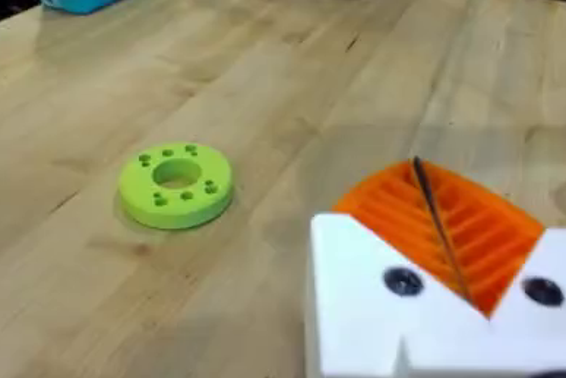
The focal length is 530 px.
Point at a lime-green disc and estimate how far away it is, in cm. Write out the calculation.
Position in the image: (176, 182)
Endpoints: (119, 186), (231, 186)
Size in the image = 231 - 119 = 112 px
True size ~ 8.5 cm
Depth = focal length * true size / size in the image = 530 * 8.5 / 112 = 40.2 cm
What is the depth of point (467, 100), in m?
0.58
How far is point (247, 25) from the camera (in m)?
0.71
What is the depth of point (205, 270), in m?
0.37
